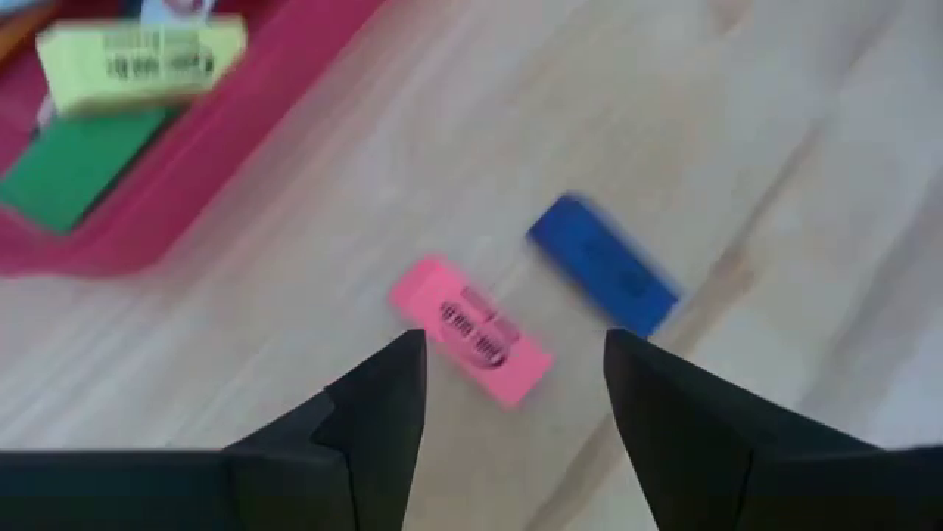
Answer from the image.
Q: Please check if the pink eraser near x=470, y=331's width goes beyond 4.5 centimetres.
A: Nope.
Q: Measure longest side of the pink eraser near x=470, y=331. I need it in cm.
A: Best guess, 5 centimetres.
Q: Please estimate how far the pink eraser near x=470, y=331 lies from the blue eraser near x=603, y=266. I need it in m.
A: 0.05 metres
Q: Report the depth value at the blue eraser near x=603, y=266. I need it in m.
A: Somewhere near 0.15 metres.
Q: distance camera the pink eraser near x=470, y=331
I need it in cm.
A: 14 centimetres.
